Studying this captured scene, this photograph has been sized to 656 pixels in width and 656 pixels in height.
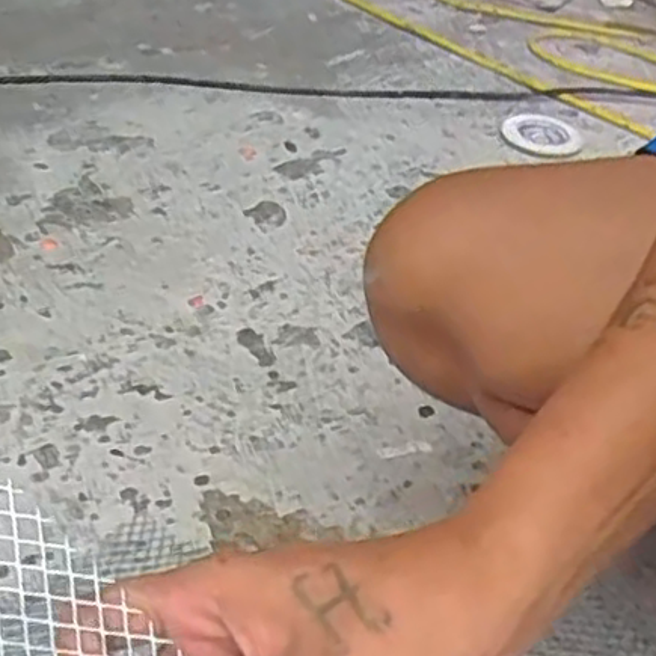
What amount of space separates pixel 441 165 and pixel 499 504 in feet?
2.610

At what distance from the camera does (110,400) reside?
67.7 cm

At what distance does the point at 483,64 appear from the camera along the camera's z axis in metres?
1.265

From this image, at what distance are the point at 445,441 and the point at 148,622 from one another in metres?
0.436

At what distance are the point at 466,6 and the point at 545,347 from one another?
1133 millimetres

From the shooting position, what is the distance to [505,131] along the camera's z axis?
1.099 m

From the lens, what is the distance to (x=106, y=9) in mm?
1219

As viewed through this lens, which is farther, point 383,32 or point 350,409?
point 383,32

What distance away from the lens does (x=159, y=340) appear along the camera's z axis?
2.414 feet

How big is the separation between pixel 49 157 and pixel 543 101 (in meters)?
0.624

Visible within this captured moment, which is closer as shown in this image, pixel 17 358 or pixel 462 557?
pixel 462 557

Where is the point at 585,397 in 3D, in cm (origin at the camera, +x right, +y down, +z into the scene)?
(8.5, 2.3, 30.4)

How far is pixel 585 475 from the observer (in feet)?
0.956

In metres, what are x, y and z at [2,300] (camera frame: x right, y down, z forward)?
(-0.271, -0.023, 0.748)

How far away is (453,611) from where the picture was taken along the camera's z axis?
26.1 cm

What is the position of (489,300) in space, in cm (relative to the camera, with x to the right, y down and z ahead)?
(7.4, -1.3, 42.1)

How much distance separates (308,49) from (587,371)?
1.002 m

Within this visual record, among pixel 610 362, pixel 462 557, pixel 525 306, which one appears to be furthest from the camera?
pixel 525 306

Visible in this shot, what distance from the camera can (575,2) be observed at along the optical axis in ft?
4.980

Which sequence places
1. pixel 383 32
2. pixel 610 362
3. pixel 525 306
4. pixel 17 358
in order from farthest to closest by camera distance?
pixel 383 32
pixel 17 358
pixel 525 306
pixel 610 362

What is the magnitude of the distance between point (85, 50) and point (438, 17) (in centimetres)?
55.8

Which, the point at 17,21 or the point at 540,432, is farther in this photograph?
the point at 17,21

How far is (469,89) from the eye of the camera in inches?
46.78
